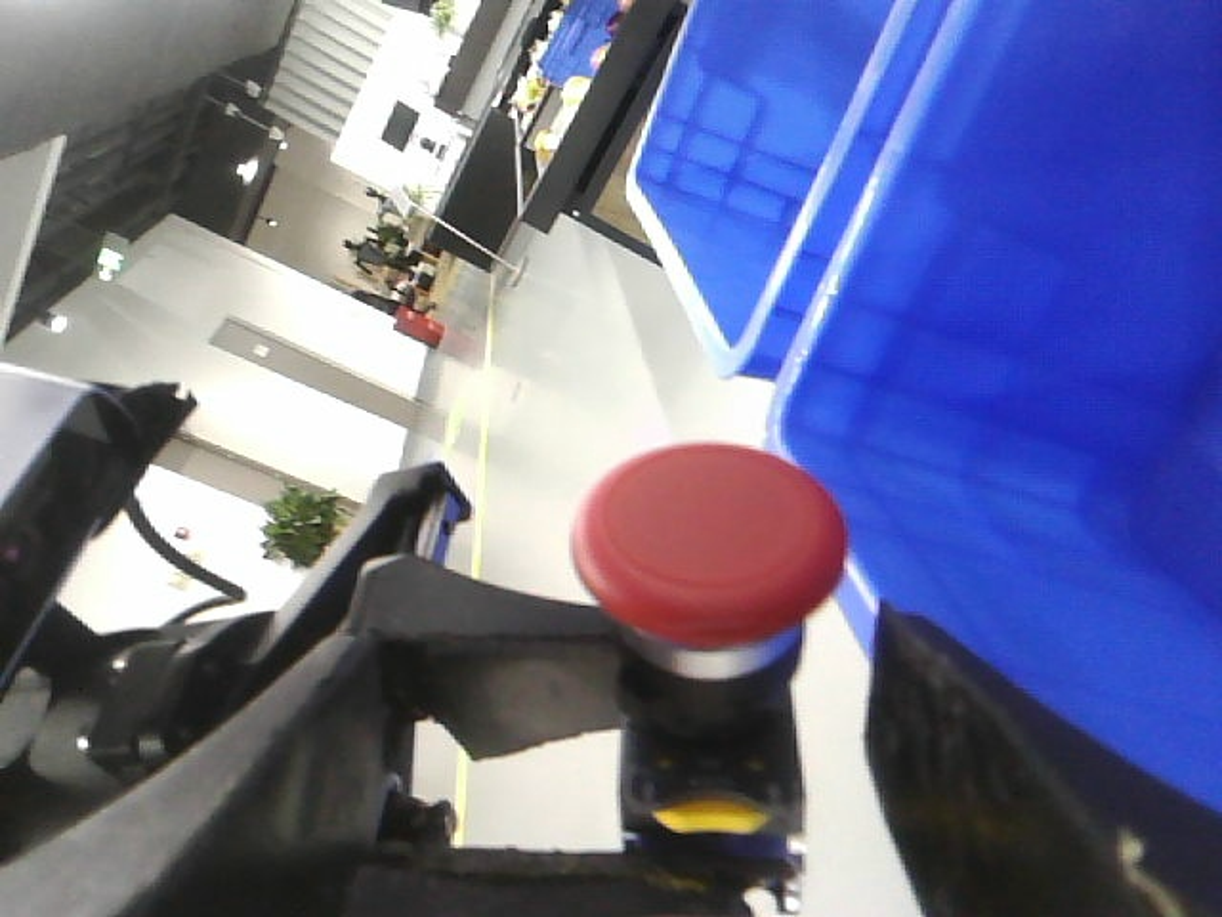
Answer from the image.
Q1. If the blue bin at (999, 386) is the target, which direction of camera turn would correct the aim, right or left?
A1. right

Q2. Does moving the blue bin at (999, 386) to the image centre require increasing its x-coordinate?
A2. no

